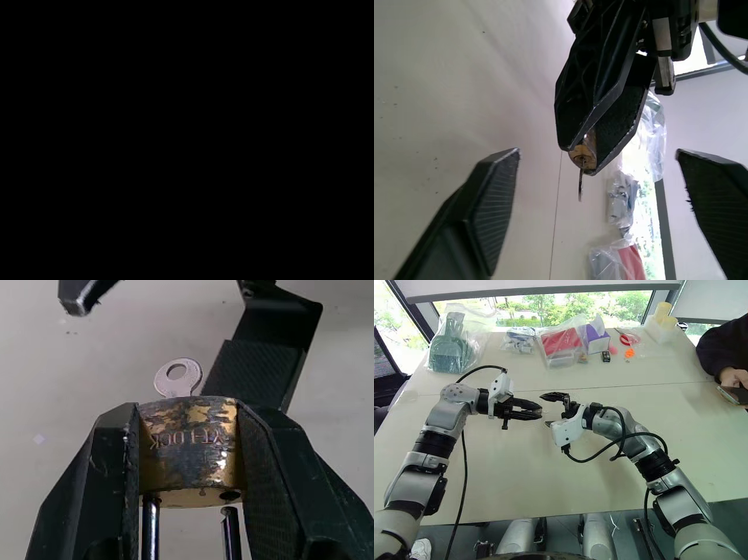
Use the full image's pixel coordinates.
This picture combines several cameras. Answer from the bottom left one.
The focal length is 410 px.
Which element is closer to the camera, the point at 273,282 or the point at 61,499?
the point at 61,499

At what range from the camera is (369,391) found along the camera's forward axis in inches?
9.08

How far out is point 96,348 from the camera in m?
0.241

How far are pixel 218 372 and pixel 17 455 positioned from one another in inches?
4.78

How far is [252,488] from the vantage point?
0.086 metres

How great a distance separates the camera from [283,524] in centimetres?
6.8

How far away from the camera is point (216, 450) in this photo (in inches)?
3.65

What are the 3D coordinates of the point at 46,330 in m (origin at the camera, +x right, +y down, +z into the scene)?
(-0.088, -0.056, 0.249)

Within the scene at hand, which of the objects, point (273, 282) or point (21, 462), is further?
point (21, 462)

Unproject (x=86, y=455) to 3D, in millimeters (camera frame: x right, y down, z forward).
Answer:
(-18, 6, 73)

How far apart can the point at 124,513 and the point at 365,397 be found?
19.6 cm

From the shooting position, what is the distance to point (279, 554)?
70mm

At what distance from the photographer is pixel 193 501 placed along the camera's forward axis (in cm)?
9.8

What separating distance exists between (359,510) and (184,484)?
0.116 ft

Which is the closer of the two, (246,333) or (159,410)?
(159,410)

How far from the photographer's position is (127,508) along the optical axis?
0.213 ft

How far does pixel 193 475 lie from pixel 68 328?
19.1 cm
